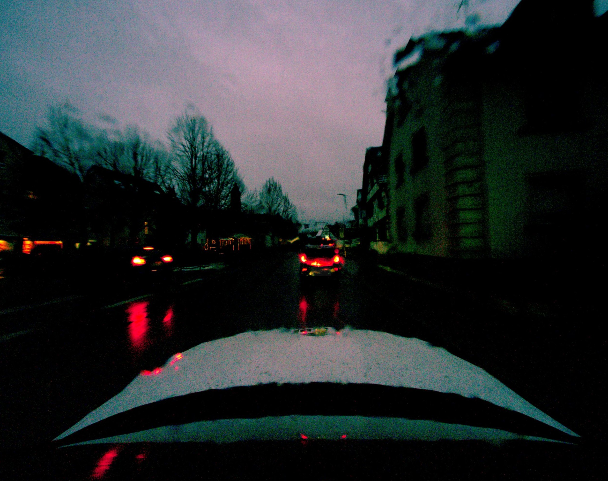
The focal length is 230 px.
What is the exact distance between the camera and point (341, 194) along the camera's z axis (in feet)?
77.1

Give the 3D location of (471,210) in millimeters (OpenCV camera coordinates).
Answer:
(4602, -799, 6360)

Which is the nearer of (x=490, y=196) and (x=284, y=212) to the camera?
(x=490, y=196)

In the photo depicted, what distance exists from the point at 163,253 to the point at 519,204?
36.2 ft

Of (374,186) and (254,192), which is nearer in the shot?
(374,186)

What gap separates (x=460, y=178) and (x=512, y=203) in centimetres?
151

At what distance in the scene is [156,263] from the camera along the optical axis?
8.09 metres

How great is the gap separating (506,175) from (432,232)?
2555mm

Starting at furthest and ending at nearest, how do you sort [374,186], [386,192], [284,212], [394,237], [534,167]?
[284,212]
[374,186]
[386,192]
[394,237]
[534,167]

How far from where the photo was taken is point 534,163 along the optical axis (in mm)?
6191

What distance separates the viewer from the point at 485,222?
631 cm

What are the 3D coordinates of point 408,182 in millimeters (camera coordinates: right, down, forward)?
(4628, -2523, 10304)

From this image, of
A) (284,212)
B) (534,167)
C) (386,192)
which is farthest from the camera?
(284,212)

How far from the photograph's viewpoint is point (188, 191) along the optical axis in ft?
58.9

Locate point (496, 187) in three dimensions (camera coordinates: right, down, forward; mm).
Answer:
(5249, -1425, 6302)

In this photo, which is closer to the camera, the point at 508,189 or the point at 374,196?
the point at 508,189

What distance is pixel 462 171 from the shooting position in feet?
21.0

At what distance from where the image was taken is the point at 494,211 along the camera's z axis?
6292 millimetres

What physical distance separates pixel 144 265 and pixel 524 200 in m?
11.4

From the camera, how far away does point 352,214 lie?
152ft

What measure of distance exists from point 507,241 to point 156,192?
19.4 m

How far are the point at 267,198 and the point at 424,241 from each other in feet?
97.5

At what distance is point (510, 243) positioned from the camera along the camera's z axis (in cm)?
624
